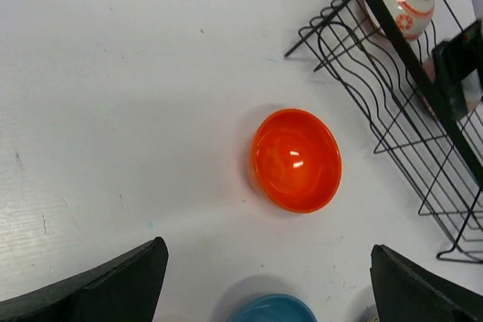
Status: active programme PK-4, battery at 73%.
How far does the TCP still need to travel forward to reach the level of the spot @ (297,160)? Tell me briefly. I'd say 22.2 cm.
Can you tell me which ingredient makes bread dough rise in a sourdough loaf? A sourdough starter, with its wild yeast
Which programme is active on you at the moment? PK-4
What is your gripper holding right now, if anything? Nothing
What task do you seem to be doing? I seem to be moving dishes between the table and a dish rack.
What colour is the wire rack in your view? The wire rack is black.
